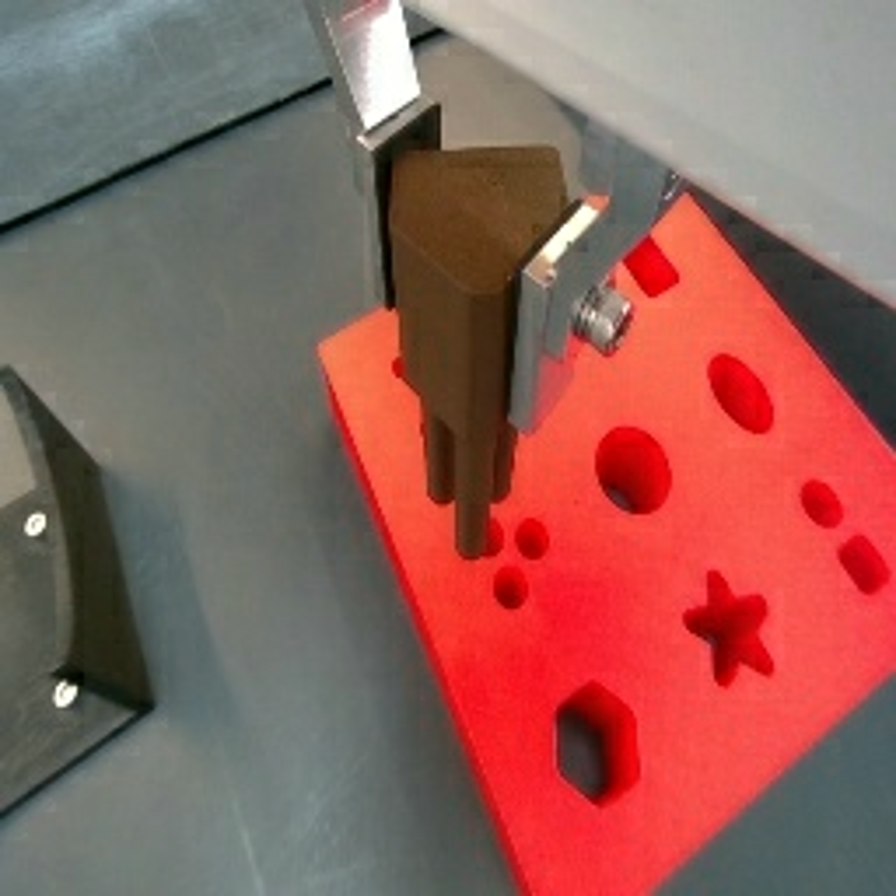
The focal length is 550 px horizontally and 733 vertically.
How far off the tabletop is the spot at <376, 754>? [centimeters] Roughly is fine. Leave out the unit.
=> 0
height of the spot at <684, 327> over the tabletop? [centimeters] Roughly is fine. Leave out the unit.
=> 5
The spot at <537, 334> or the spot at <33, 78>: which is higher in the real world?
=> spot at <537, 334>
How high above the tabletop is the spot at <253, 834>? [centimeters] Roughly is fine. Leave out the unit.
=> 0
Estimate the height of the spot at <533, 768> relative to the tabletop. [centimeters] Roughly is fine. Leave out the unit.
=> 5
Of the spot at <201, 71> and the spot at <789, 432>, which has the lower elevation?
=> spot at <201, 71>
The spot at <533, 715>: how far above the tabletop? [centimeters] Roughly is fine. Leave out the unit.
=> 5
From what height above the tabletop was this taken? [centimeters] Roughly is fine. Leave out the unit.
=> 28
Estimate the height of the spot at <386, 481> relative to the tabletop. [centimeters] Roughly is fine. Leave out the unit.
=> 5
